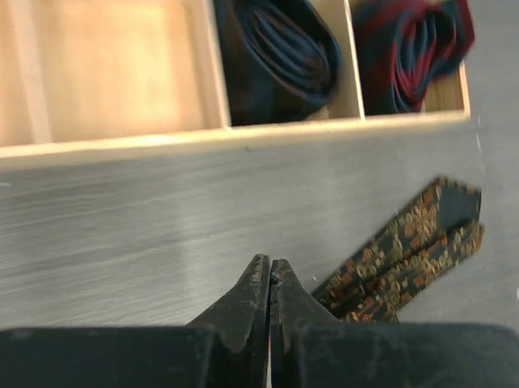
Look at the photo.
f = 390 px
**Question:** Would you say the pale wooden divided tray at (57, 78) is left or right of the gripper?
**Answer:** Left

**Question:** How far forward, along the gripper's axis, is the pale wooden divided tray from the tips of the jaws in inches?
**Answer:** ~6.2in

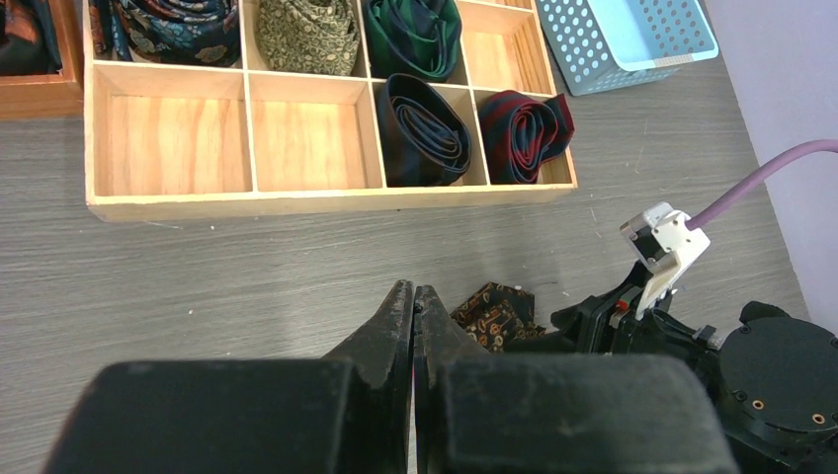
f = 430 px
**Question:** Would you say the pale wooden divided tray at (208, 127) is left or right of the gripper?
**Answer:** Left

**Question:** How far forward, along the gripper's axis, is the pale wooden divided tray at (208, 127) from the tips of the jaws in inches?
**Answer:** ~9.3in

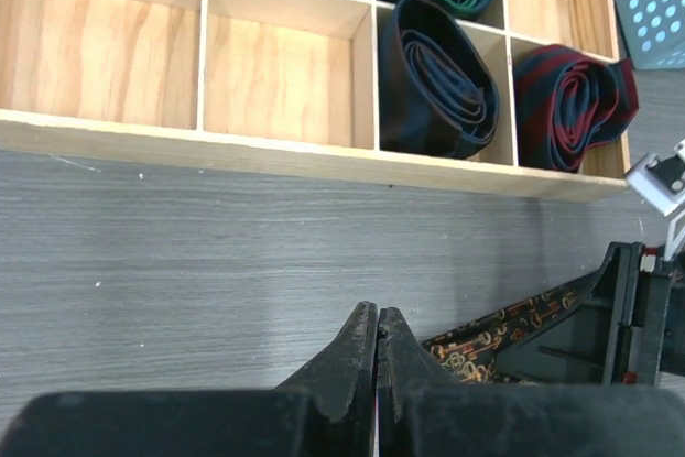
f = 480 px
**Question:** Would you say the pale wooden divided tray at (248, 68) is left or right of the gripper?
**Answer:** Left

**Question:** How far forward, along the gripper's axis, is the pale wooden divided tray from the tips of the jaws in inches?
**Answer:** ~9.1in

